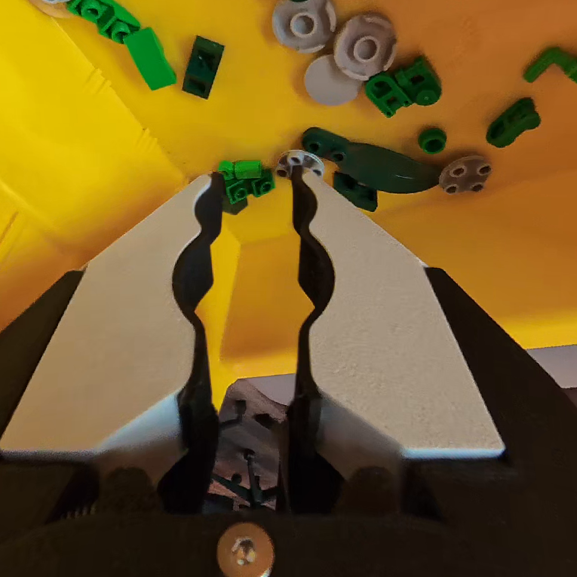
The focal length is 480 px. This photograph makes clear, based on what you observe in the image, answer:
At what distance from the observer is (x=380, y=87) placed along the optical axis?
0.410 ft

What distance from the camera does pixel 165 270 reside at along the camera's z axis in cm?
9.4

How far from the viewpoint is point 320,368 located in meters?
0.078

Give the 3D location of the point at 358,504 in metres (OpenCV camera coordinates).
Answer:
(0.008, 0.025, 0.062)

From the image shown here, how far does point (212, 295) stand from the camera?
0.174 m

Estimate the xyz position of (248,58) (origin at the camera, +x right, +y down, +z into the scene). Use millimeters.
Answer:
(-11, -62, 122)

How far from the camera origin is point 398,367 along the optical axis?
7.9 cm

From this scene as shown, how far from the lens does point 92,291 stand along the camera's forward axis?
89 mm

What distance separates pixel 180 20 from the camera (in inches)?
4.45

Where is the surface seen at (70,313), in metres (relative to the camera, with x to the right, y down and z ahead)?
(-0.039, 0.004, 0.085)

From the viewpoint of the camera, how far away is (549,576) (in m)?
0.059

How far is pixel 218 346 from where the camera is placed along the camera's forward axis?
0.570 ft
